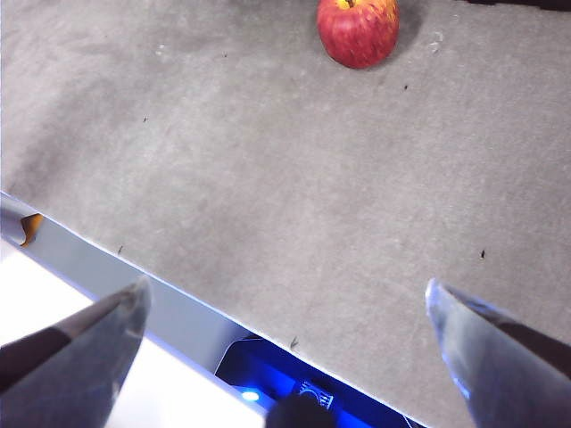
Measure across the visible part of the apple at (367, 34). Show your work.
Physical size ≈ 7.1 cm
Opposite edges: (318, 34), (398, 34)
Size in pixels = 398 - 318 = 80 px
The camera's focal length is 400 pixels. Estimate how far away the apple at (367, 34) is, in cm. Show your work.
Depth = focal length · physical size / size in pixels = 400 · 7.1 / 80 = 35.5 cm
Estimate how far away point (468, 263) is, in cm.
30.3
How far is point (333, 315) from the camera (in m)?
0.33
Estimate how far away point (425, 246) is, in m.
0.32
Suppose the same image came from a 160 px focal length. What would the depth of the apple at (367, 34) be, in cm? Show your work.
Depth = focal length · physical size / size in pixels = 160 · 7.1 / 80 = 14.2 cm
